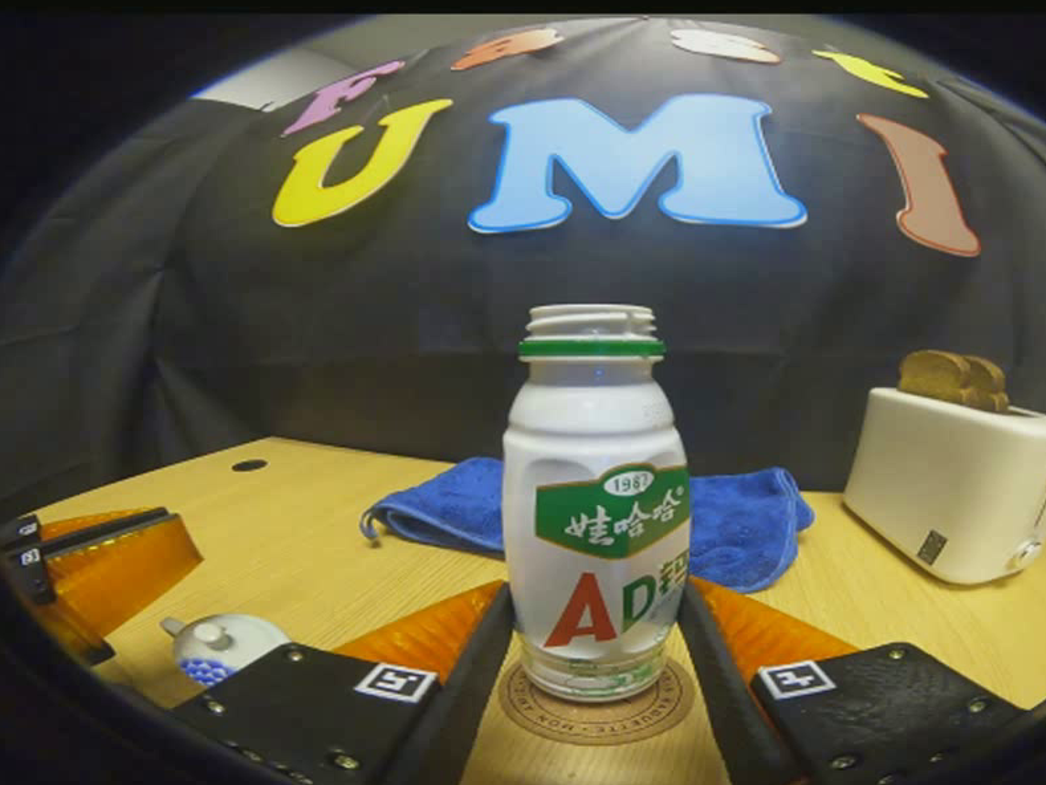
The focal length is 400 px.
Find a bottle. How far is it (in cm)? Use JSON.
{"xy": [594, 451], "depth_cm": 9.9}
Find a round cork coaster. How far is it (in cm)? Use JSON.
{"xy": [582, 723], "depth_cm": 13.4}
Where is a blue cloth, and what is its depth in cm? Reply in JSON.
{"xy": [452, 528], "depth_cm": 30.2}
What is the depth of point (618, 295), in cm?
40.0
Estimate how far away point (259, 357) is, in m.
0.534
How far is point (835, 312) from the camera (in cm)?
33.6
